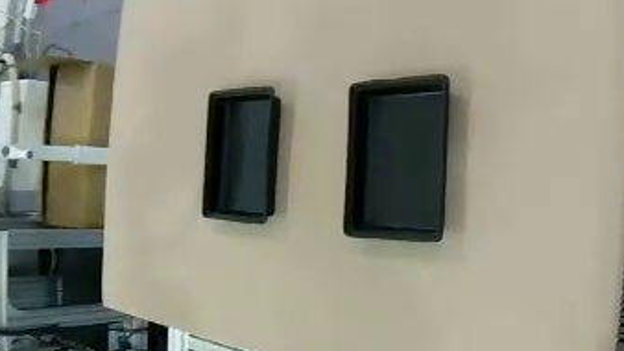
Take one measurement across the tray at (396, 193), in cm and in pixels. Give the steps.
Real size ≈ 19.1 cm
Edge pixels: (393, 240), (400, 79)
Size in the image = √((400 - 393)² + (240 - 79)²) = 161 px
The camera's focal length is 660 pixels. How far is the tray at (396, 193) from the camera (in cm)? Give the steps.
Depth = focal length × real size / size in the image = 660 × 19.1 / 161 = 78.3 cm
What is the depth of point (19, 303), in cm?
246.4
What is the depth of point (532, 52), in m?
0.698
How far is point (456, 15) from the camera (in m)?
0.752
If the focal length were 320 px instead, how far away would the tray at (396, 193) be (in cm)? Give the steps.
Depth = focal length × real size / size in the image = 320 × 19.1 / 161 = 38.0 cm
